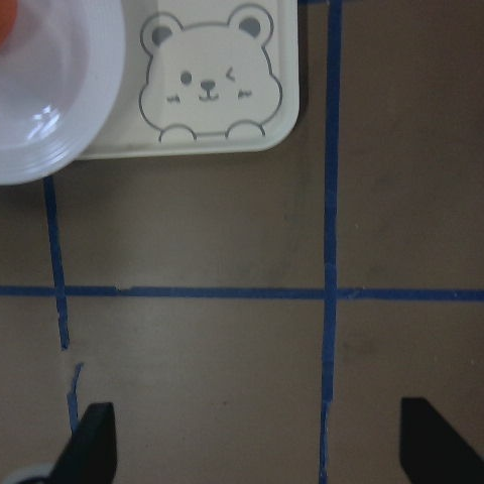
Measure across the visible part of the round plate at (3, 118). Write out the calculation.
True span ≈ 12.5 cm
Opposite edges: (10, 35), (10, 184)
Apparent span = 184 - 35 = 149 px
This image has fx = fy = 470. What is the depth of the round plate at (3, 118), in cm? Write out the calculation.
Distance = focal length · true span / apparent span = 470 · 12.5 / 149 = 39.4 cm
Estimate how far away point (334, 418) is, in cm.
42.0
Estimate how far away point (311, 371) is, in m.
0.413
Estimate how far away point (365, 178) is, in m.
0.369
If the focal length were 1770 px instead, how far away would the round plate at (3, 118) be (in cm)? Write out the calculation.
Distance = focal length · true span / apparent span = 1770 · 12.5 / 149 = 148.5 cm
